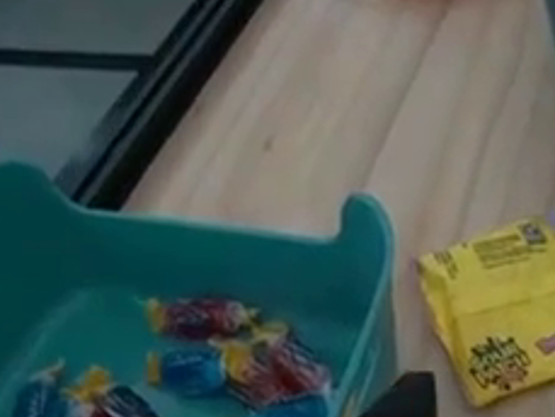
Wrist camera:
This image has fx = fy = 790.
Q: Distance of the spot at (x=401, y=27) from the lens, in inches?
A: The spot at (x=401, y=27) sits about 19.0 inches away.
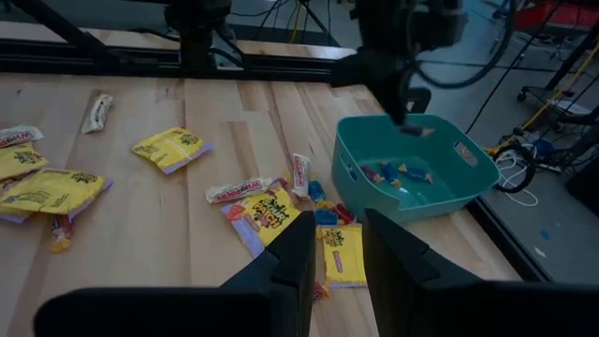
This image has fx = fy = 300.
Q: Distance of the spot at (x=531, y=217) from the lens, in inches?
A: The spot at (x=531, y=217) sits about 69.0 inches away.
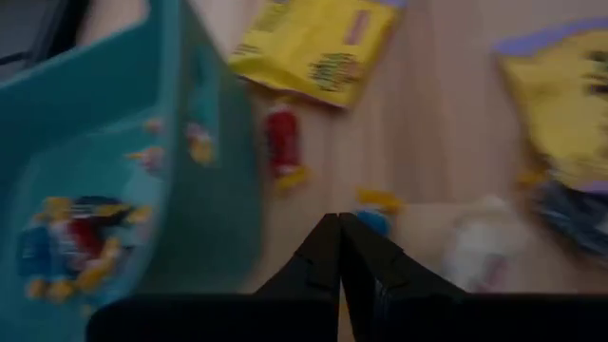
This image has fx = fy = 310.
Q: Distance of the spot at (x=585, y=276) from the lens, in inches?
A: The spot at (x=585, y=276) sits about 4.0 inches away.
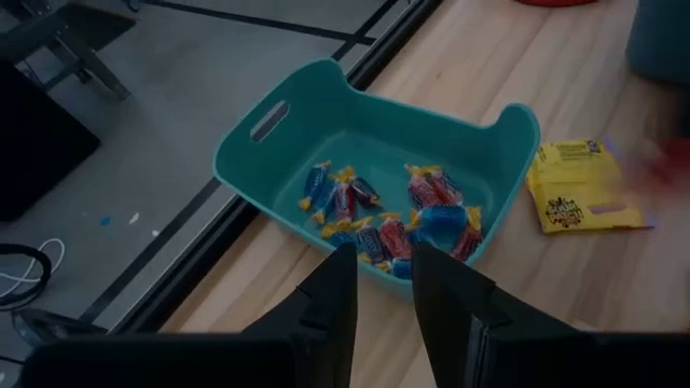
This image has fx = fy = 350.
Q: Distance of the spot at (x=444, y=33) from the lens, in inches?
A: The spot at (x=444, y=33) sits about 16.2 inches away.
